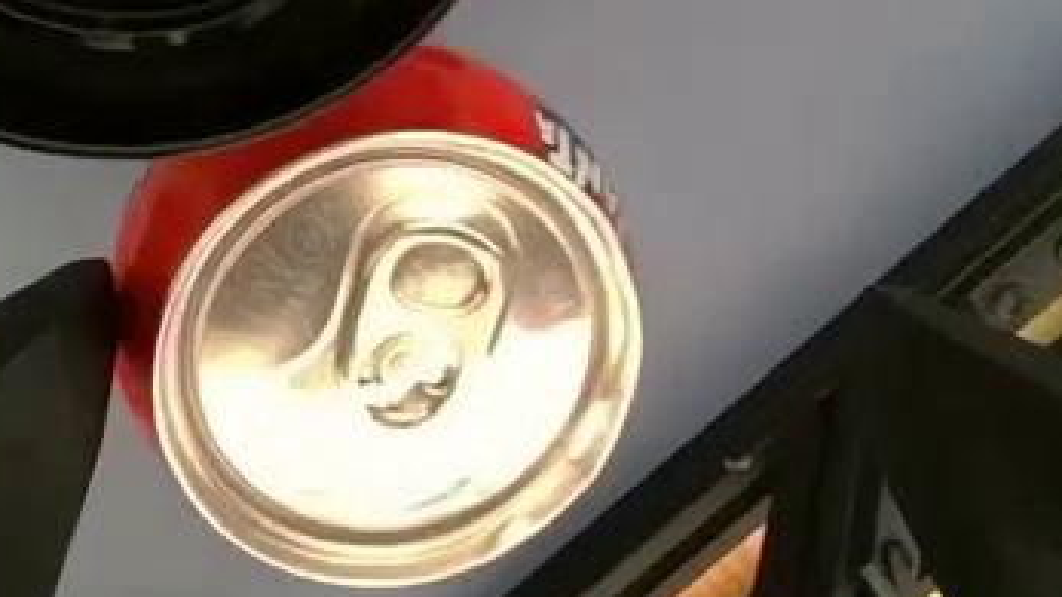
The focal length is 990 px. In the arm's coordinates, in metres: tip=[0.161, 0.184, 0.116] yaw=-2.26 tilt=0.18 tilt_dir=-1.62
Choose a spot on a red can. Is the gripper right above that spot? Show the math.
Red can: at (396, 356)
Going straight down, the gripper lands at: (504, 327)
Offset right in the image ≈ -0.012 m
Offset up in the image ≈ -0.002 m
Image right, in the arm's axes = (cos(yaw), sin(yaw)) = (cos(-2.26), sin(-2.26)) = (-0.636, -0.772)
Image up, in the arm's axes = (-sin(yaw), cos(yaw)) = (0.772, -0.636)
Move = offset right * image right + offset up * image up = -0.012 * (-0.636, -0.772) + (-0.002) * (0.772, -0.636) = (0.006, 0.011) m
Target = tip + move = (0.161, 0.184) + (0.006, 0.011) = (0.167, 0.195) m
Distance to move = sqrt(0.006^2 + 0.011^2) = 0.013 m
Lined up (within 0.02 m)? 0.013 < 0.02, so yes
